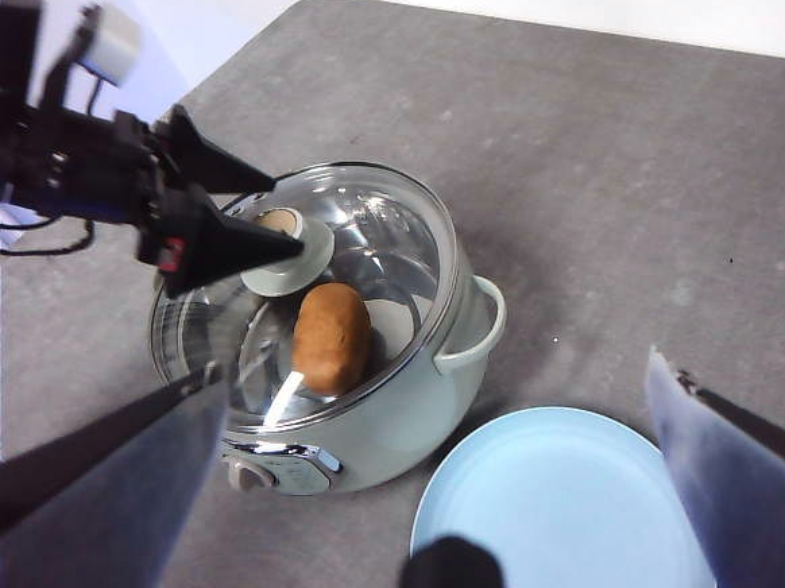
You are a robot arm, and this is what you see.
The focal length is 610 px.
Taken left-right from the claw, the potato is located 3 in left.
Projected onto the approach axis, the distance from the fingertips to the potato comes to 12 in.
